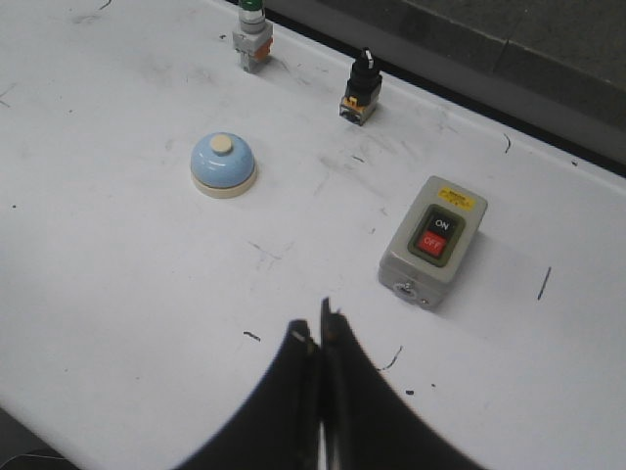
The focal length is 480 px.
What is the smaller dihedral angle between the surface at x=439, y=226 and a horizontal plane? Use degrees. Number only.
0
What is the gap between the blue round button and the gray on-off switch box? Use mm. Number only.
142
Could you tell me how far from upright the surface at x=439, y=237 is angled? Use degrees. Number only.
88
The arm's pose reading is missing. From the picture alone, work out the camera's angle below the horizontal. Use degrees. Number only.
59
